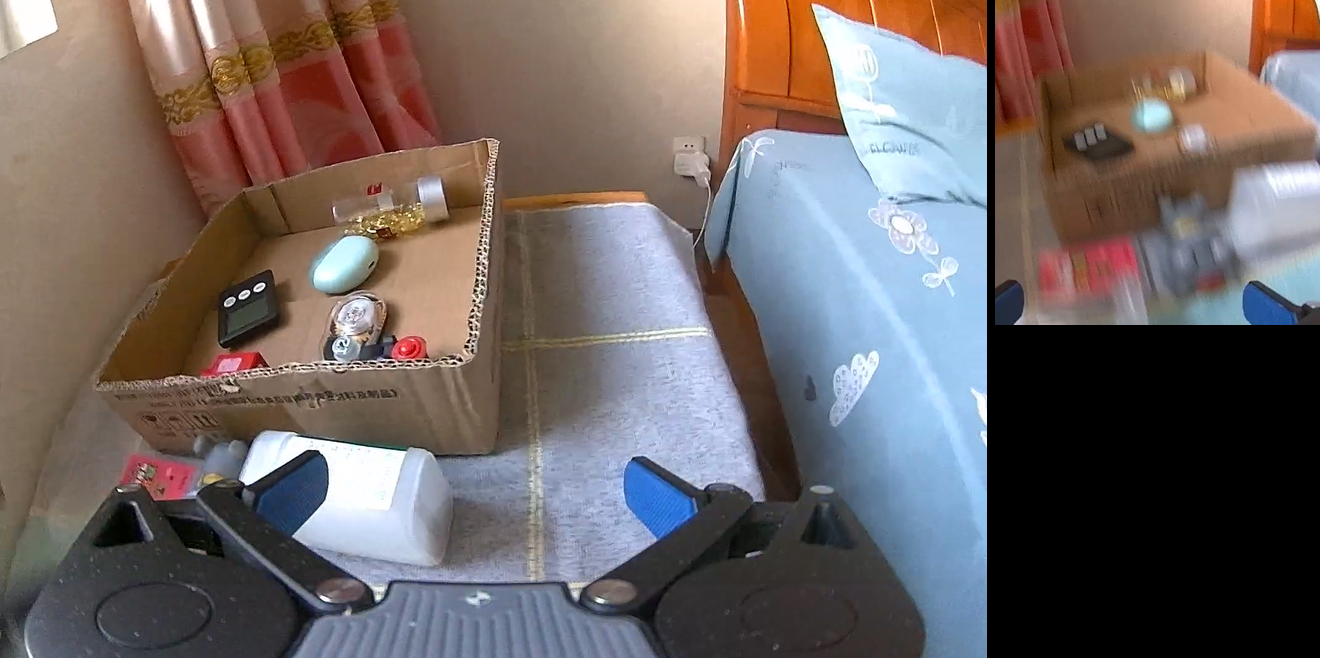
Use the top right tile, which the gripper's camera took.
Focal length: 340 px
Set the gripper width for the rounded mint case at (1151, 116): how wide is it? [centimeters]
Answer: 5.0 cm.
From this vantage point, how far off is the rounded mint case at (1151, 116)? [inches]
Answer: 15.1 in.
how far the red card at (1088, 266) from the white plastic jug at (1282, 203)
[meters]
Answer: 0.158 m.
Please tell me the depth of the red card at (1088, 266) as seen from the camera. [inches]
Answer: 10.4 in.
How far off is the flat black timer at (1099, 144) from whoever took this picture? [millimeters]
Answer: 354 mm.
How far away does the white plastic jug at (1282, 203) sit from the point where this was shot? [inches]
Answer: 9.3 in.
